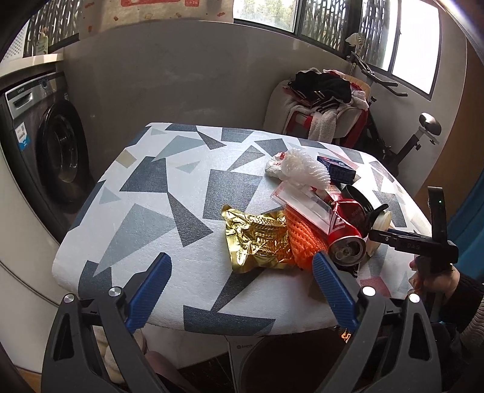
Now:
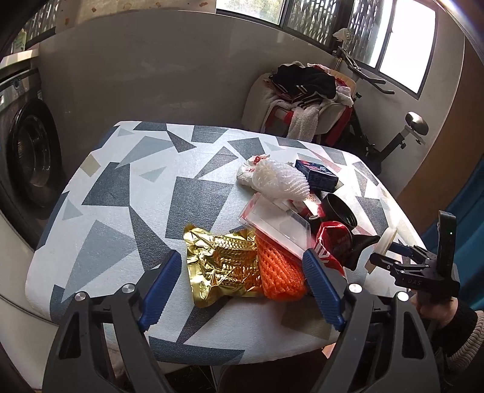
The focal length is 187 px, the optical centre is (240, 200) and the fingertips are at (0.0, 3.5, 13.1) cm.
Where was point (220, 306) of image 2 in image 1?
[254, 277]
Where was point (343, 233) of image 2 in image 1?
[356, 206]
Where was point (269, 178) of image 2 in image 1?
[295, 164]
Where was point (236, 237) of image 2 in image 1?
[267, 217]
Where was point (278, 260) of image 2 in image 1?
[306, 230]
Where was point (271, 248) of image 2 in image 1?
[299, 221]
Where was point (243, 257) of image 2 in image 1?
[275, 232]
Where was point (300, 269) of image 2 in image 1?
[325, 242]
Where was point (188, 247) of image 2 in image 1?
[226, 222]
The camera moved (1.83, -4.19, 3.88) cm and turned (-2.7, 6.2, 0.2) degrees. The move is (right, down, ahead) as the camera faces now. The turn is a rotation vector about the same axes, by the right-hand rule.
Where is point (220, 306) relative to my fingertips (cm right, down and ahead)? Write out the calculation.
Same point in image 1: (254, 277)
Lens distortion: too large to triangulate
Depth ≈ 21.5 cm
Right of the camera ≈ -2.7 cm
Down from the camera ≈ 13.9 cm
Offset = (right, down, depth) − fingertips = (-2.7, 13.9, 21.5) − (0.0, 3.5, 13.1) = (-2.7, 10.4, 8.4) cm
Would the fingertips close on that exact spot? no
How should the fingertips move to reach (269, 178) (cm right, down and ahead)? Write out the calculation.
Same point in image 1: (295, 164)
Lens distortion: too large to triangulate
Depth ≈ 25.4 cm
Right of the camera = (x − centre x) × depth ÷ focal length = (269 − 240) × 25.4 ÷ 187 = 3.9 cm
Down from the camera = (y − centre y) × depth ÷ focal length = (178 − 200) × 25.4 ÷ 187 = -3.0 cm
Offset = (right, down, depth) − fingertips = (3.9, -3.0, 25.4) − (0.0, 3.5, 13.1) = (3.9, -6.5, 12.3) cm
Would the fingertips close on that exact spot? no
